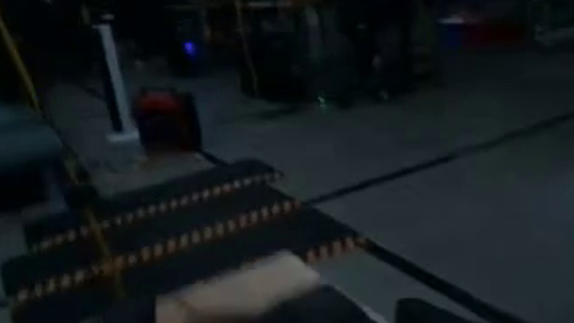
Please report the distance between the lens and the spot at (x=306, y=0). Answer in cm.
~489.6 cm
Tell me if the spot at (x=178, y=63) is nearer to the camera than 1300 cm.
yes
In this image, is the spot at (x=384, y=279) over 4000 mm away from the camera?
no
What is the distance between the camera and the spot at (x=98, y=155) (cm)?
~397.8 cm
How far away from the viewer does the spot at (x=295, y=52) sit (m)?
~5.015 m
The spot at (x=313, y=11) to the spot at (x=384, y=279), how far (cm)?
~315.7 cm
